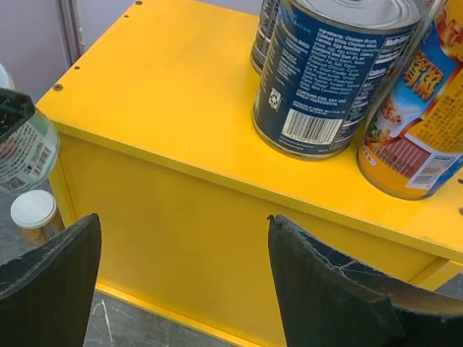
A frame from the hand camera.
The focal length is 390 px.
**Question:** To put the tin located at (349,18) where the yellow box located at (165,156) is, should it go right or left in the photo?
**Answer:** left

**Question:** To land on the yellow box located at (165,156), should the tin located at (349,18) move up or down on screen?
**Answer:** down

